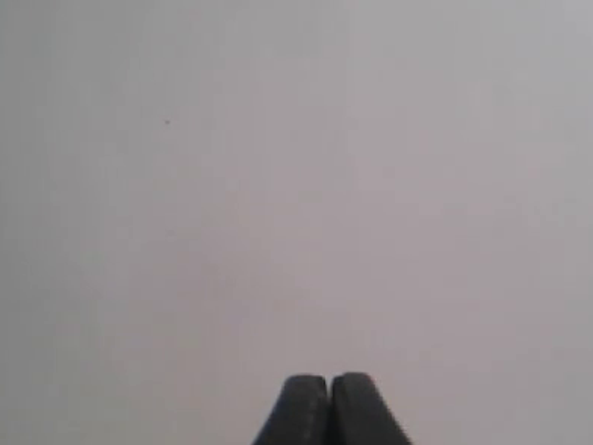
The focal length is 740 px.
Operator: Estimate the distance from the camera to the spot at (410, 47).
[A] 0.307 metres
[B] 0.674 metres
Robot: [B] 0.674 metres
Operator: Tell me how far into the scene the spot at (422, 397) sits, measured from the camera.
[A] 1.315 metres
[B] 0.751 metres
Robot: [B] 0.751 metres
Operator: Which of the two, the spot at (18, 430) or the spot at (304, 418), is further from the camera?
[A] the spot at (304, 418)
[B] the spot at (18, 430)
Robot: [B] the spot at (18, 430)
